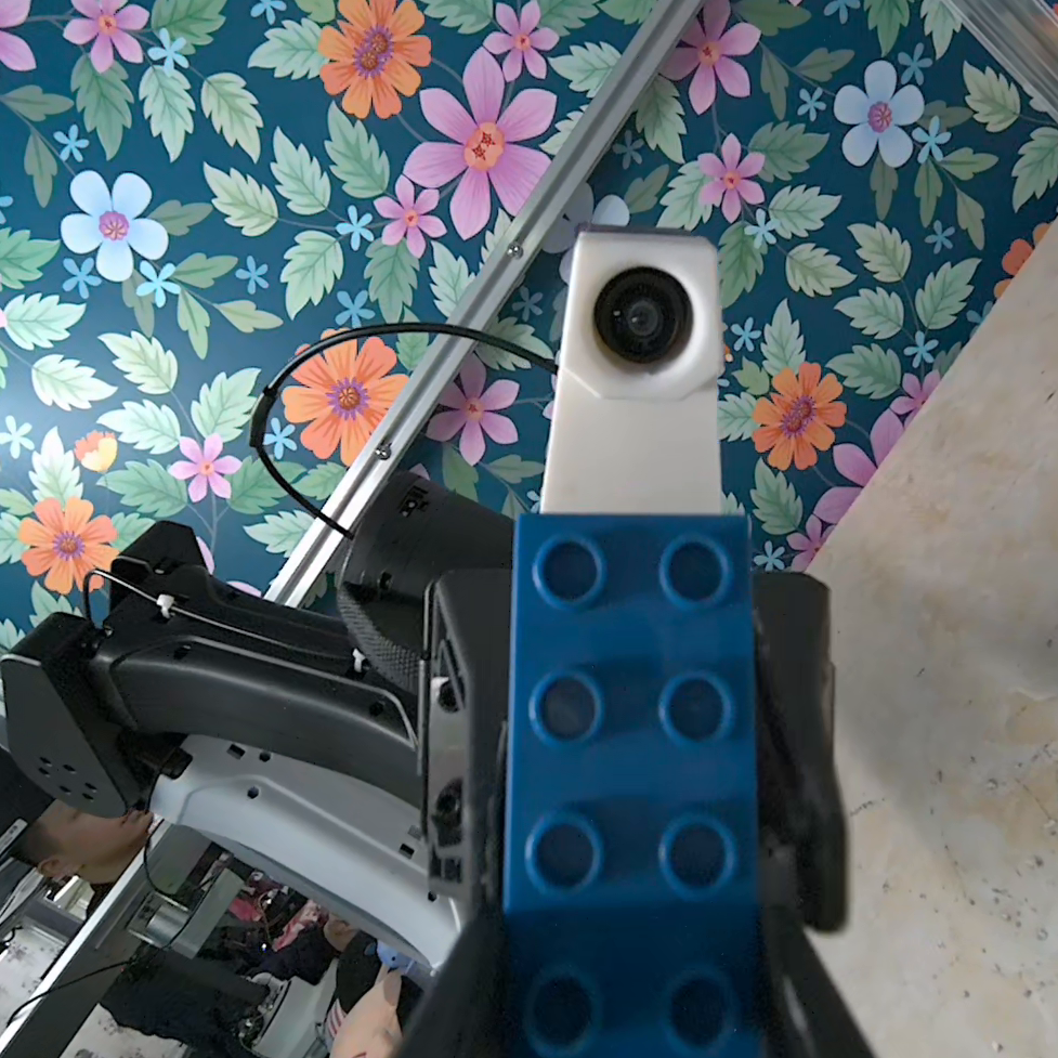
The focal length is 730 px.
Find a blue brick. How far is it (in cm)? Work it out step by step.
Position in the image: (631, 784)
Edge pixels: (507, 793), (755, 793)
Size in the image = 755 - 507 = 248 px
Real size ~ 3.0 cm
Depth = focal length * real size / size in the image = 730 * 3.0 / 248 = 8.8 cm
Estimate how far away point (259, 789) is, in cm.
36.0
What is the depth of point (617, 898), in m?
0.086
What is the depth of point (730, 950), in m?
0.084
